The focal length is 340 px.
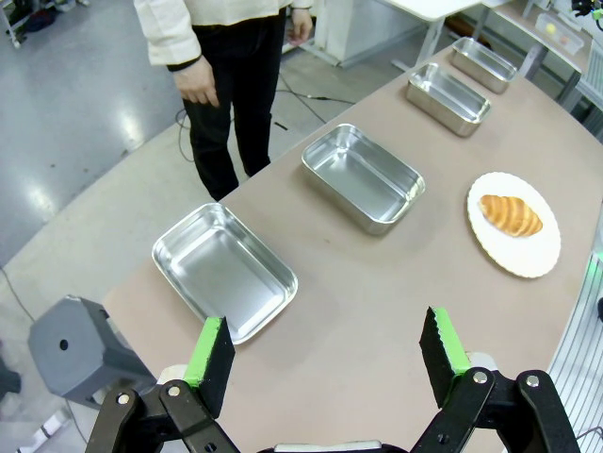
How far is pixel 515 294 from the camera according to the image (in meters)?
0.500

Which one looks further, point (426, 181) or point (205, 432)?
point (426, 181)

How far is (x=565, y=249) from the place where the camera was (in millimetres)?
552

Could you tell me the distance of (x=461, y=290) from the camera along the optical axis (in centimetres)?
49.8

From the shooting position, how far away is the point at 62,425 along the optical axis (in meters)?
0.988

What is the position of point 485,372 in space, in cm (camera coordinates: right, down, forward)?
(5.7, 4.4, 9.0)

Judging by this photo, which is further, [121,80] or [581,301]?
[121,80]

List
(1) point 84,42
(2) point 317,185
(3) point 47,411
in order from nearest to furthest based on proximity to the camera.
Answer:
1. (2) point 317,185
2. (3) point 47,411
3. (1) point 84,42

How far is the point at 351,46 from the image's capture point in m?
2.037

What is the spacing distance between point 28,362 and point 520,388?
1790 millimetres

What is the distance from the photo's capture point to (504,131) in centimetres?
69.1

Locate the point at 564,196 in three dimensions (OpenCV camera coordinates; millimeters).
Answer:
(605, -80, 618)

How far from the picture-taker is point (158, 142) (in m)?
1.749

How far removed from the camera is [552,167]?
0.657 m

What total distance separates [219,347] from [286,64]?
2303mm

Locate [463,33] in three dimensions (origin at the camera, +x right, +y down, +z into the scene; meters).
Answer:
(1.470, -1.796, 2.500)

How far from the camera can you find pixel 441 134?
2.160 ft

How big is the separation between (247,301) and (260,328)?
0.212 feet

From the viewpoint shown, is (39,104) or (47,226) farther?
(39,104)

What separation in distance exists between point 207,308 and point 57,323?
2.420 ft

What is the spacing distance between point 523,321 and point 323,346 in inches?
13.57

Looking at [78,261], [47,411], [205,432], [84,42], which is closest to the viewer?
[205,432]

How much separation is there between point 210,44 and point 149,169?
42.62 inches
